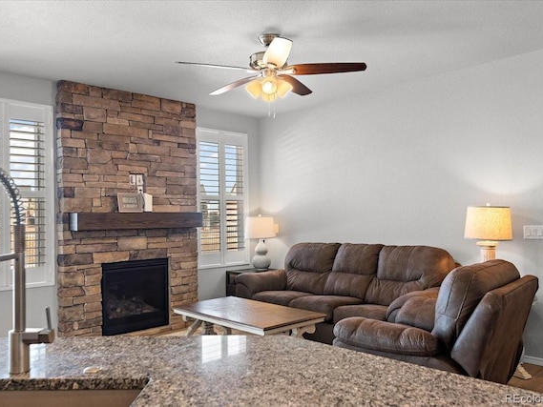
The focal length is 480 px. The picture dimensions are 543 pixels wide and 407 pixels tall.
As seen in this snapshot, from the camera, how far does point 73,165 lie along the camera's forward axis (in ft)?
15.1

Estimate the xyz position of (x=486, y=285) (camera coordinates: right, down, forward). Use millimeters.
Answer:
(1186, 454, 2675)

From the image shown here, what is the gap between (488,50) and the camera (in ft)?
13.0

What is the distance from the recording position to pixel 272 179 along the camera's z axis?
247 inches

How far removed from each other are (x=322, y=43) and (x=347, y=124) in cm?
176

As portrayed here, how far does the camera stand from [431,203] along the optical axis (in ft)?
15.3

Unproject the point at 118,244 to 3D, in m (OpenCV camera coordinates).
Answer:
(-1.57, 0.42, 4.89)

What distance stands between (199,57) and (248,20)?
2.79 ft

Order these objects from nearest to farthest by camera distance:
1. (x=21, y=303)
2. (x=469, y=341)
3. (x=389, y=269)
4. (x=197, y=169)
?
(x=21, y=303) < (x=469, y=341) < (x=389, y=269) < (x=197, y=169)

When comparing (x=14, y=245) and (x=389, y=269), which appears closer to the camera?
(x=14, y=245)

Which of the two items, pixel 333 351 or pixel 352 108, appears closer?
pixel 333 351

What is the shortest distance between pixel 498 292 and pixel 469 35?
2.02 m

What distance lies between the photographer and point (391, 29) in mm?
3456

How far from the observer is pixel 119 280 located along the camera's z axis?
195 inches

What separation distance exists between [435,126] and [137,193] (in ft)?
10.1

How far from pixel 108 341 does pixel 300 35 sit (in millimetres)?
2808

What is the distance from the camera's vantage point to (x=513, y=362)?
3.20 m

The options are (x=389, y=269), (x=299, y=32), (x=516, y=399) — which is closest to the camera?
(x=516, y=399)

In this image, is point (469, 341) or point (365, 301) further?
point (365, 301)

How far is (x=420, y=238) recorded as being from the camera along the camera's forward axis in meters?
4.75

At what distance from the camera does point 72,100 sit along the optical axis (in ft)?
15.1

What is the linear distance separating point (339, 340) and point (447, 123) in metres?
2.49

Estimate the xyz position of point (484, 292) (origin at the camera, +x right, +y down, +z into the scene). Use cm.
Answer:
(116, 49, 265)
